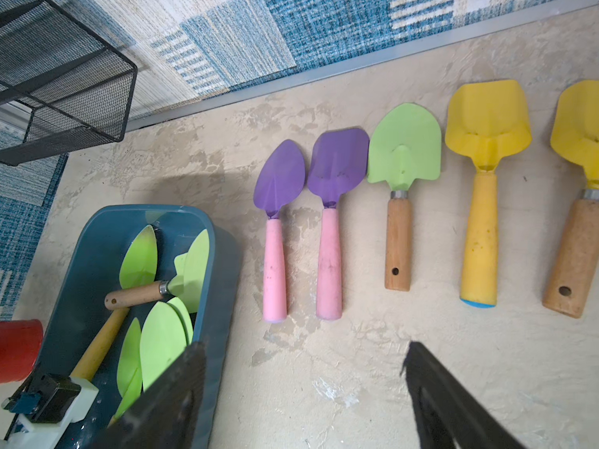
- If the gripper moves right in the camera's view, relative to the light green shovel seen at x=406, y=140 is it heading away from it or toward it?
- toward it
- Suppose you trimmed away the right half of the picture. Would most of the light green shovel seen at x=406, y=140 remain?
- no
